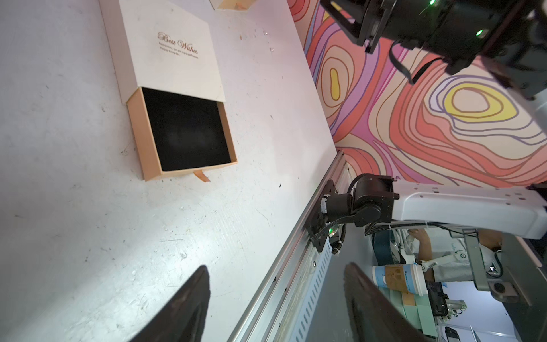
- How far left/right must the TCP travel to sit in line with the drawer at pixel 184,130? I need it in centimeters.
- Left 8.6 cm.
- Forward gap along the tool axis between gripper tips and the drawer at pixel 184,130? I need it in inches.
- ~4.6 in.
